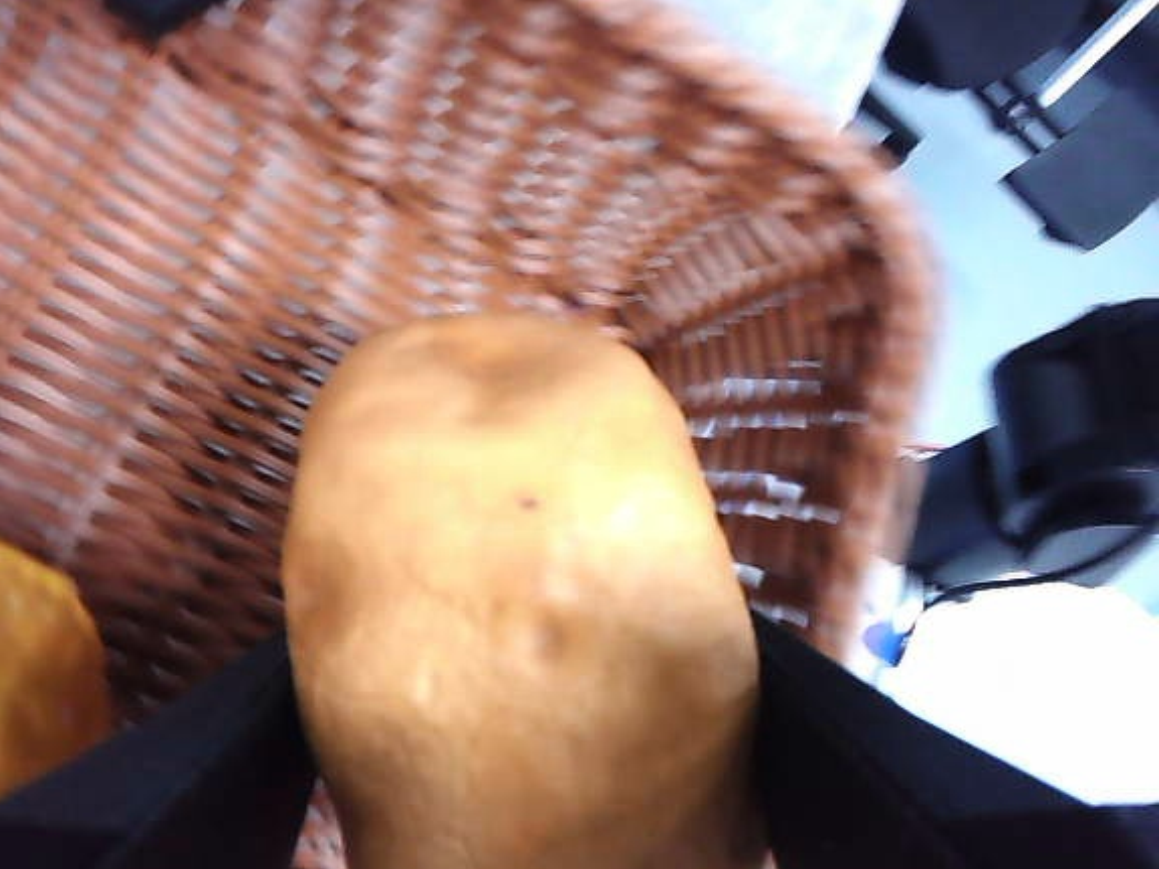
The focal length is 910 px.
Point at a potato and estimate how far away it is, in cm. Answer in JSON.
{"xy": [525, 652], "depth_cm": 9.1}
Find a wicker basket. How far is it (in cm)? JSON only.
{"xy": [140, 238], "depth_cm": 20.6}
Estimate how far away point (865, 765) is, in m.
0.09
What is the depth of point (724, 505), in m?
0.23
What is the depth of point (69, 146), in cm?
20.3
